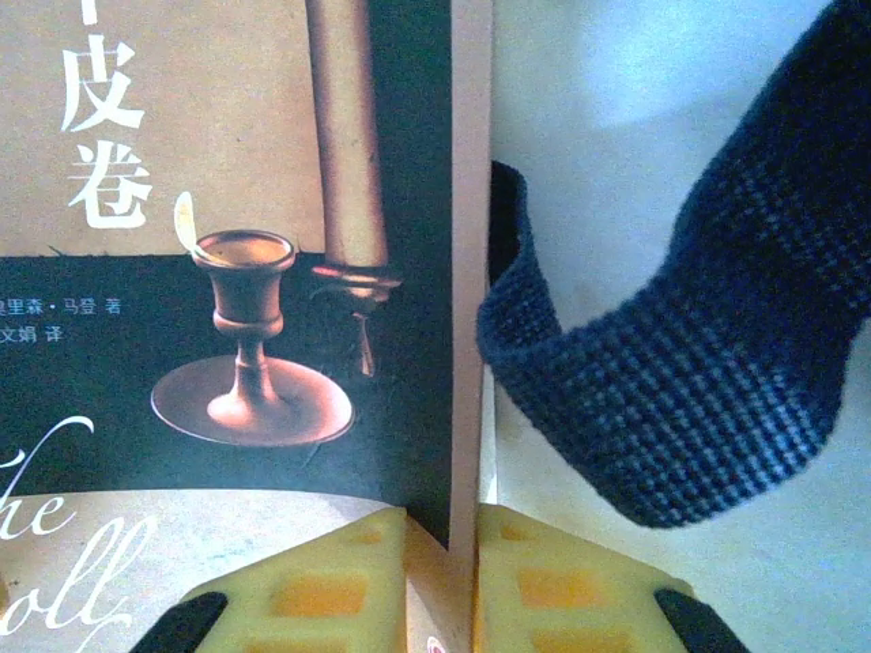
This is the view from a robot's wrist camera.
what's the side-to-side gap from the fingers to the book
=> Left by 34 millimetres.
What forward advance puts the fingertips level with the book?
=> About 25 millimetres.
